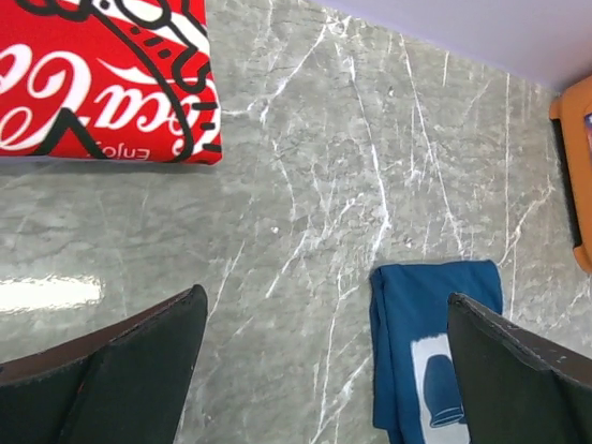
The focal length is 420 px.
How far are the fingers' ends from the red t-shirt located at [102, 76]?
About 10.4 in
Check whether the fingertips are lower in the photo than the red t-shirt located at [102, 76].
Yes
